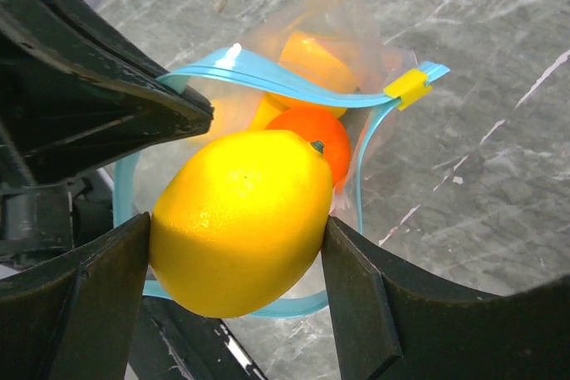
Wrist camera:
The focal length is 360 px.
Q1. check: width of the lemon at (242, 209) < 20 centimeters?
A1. Yes.

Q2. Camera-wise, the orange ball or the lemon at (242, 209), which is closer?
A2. The lemon.

